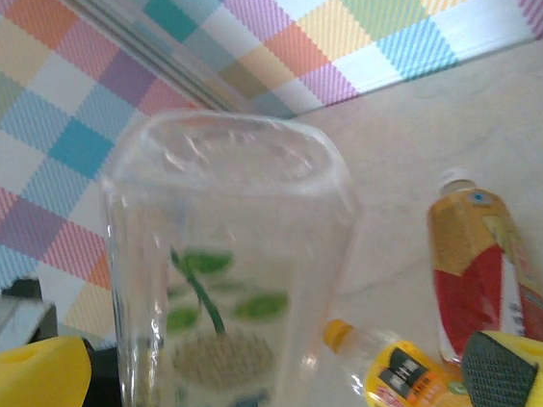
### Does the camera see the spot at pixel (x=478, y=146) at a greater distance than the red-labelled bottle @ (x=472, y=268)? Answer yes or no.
Yes

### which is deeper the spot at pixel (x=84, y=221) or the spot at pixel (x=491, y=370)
The spot at pixel (x=84, y=221)

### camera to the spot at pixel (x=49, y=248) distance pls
Around 683 millimeters

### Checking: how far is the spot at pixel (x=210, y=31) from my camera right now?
Around 669 millimeters

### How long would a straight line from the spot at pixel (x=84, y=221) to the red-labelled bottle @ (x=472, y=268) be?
Around 672 millimeters

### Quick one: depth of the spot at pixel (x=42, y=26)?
Around 682 millimeters

